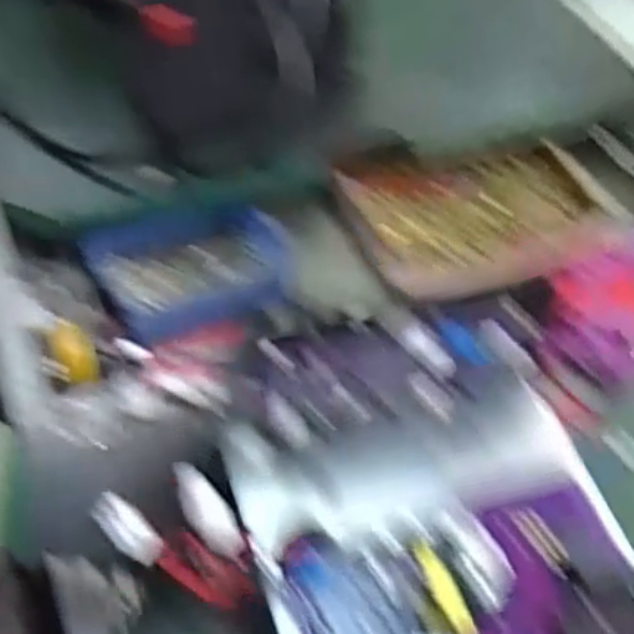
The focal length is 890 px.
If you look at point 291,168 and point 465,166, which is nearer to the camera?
point 291,168

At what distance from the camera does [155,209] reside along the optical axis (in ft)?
2.363

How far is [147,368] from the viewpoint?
667 millimetres

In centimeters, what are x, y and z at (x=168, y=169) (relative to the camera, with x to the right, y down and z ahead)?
(-11.6, -11.3, 71.4)

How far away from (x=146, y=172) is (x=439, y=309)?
0.409 meters

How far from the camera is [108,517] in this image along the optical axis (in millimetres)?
290

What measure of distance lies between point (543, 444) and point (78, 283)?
0.453m

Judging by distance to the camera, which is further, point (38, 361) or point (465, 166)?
point (465, 166)

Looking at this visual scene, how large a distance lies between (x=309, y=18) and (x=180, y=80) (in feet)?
0.372

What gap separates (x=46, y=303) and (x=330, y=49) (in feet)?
1.013

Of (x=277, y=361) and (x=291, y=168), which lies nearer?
(x=277, y=361)

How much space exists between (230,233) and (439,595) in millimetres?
486

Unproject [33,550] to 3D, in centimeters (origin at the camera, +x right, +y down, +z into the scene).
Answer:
(-14.1, 11.7, 43.4)

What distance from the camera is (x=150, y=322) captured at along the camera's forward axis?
68.9 cm

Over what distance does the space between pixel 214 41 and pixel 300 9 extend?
0.238ft

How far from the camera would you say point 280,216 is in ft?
2.454

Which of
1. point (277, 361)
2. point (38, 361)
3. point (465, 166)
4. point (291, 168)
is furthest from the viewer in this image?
point (465, 166)

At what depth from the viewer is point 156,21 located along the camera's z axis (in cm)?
67.6

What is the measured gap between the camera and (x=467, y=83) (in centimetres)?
80.4

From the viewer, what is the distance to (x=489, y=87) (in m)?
0.807

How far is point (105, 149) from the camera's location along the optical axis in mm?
745

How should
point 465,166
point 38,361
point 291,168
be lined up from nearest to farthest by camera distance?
point 38,361 → point 291,168 → point 465,166

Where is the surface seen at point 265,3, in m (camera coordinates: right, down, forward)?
(-0.036, -0.223, 0.669)
